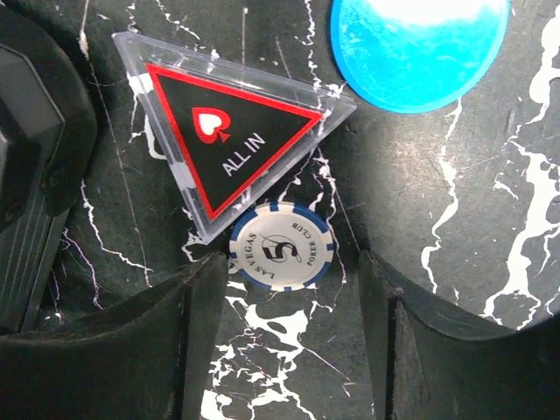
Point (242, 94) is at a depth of 11 cm.
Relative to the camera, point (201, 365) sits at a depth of 12 cm.
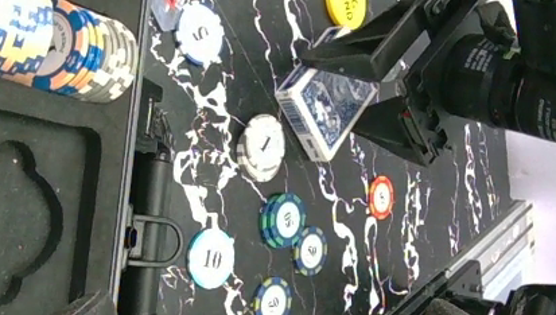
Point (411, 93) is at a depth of 39 cm.
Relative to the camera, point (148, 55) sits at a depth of 35 cm.
